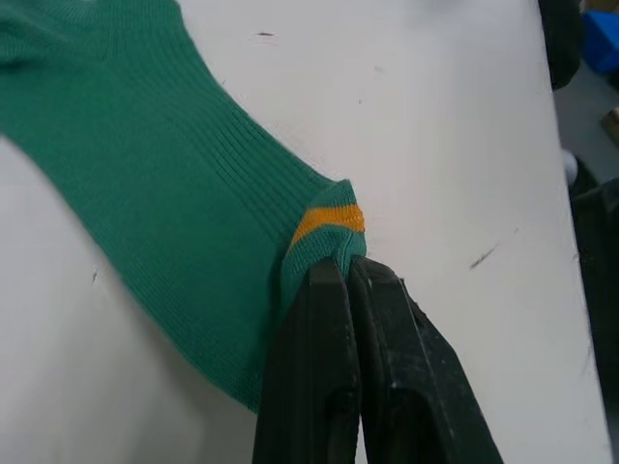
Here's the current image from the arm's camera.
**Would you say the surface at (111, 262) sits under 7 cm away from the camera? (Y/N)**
N

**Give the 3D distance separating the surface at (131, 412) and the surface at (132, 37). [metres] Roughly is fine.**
0.14 m

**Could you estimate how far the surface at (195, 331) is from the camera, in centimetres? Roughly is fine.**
10 cm

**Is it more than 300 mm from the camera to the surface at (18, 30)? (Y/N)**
N

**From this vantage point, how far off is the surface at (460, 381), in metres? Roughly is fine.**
0.06 m

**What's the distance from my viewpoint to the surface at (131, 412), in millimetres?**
103 mm

